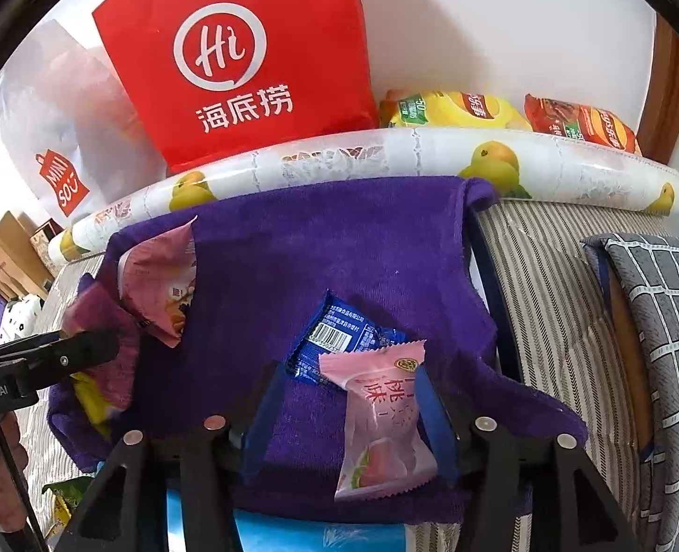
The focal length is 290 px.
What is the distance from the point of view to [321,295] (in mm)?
187

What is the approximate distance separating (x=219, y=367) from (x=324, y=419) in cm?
7.8

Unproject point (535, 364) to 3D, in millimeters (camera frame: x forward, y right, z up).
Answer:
(141, 119, -53)

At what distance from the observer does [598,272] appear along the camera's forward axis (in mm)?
154

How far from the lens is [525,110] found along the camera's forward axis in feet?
0.876

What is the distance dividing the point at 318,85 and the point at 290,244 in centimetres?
13.3

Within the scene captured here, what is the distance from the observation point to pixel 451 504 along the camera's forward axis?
3.73 inches

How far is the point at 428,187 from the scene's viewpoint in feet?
0.627

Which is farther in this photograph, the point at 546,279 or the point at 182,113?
the point at 182,113

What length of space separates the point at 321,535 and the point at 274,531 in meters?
0.017

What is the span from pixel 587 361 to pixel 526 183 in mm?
142

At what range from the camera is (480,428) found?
65 millimetres

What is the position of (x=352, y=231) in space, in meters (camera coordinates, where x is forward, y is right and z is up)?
(0.209, 0.010, 0.032)

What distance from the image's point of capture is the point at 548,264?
0.589ft

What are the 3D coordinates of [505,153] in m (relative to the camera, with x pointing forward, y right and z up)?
(0.178, 0.123, 0.094)

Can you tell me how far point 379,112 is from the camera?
0.255 meters

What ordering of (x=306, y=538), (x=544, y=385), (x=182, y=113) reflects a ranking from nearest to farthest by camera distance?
(x=306, y=538), (x=544, y=385), (x=182, y=113)

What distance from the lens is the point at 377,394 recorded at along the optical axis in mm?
104

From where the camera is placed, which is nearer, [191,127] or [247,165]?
[247,165]

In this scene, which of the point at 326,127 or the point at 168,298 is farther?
the point at 326,127

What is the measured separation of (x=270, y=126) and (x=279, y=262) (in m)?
0.126

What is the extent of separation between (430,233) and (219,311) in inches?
6.20

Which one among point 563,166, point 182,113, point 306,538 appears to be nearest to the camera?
point 306,538
